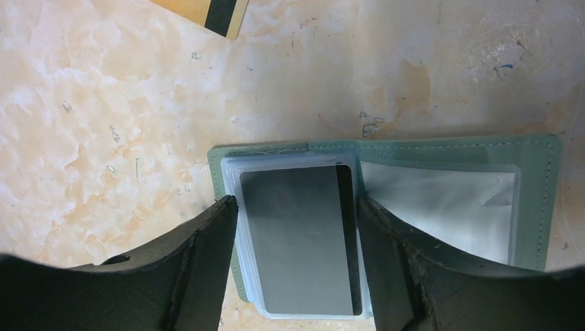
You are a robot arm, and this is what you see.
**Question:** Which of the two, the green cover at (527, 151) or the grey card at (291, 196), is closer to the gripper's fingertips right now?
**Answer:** The grey card.

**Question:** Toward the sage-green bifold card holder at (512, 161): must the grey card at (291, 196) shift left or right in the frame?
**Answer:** Right.

